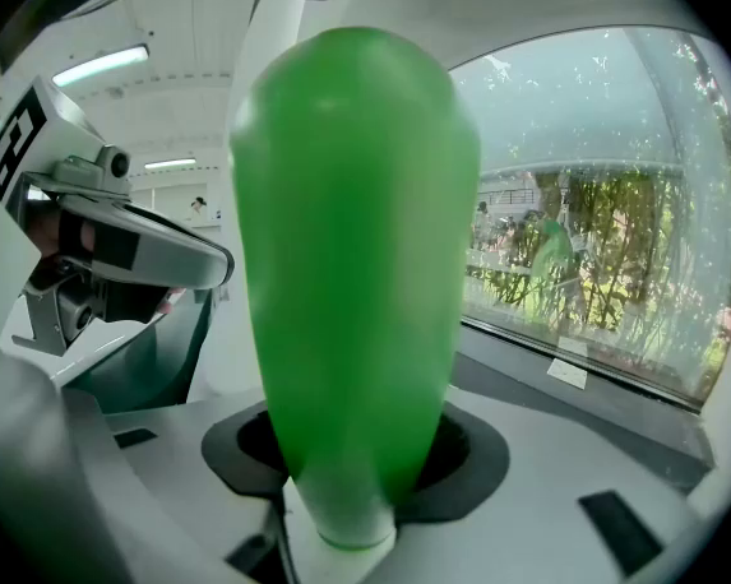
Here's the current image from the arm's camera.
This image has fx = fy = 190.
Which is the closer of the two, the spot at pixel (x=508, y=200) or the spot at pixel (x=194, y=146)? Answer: The spot at pixel (x=508, y=200)
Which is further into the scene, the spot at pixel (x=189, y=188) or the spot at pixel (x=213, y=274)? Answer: The spot at pixel (x=189, y=188)
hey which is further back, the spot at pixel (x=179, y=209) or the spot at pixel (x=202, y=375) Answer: The spot at pixel (x=179, y=209)
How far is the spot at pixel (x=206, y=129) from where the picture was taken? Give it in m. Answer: Approximately 2.28m
